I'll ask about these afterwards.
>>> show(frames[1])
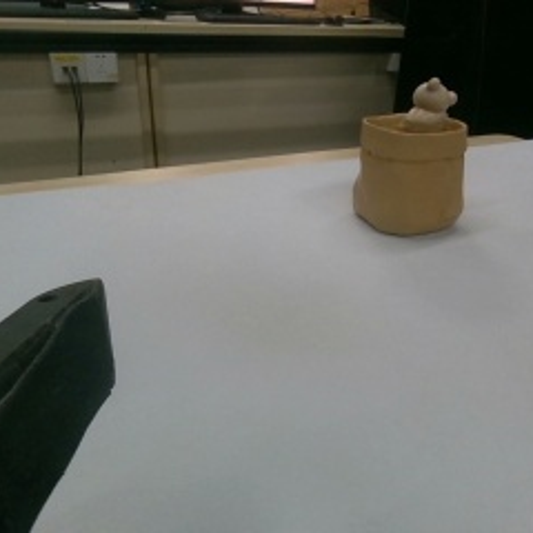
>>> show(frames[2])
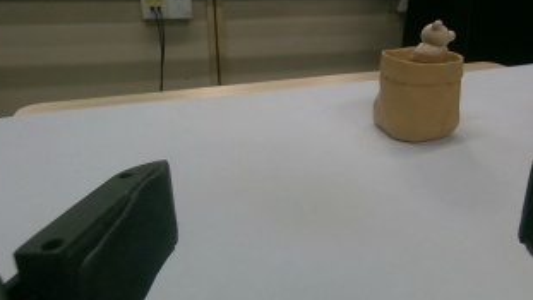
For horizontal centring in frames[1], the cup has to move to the left.
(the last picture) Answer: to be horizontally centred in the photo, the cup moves left.
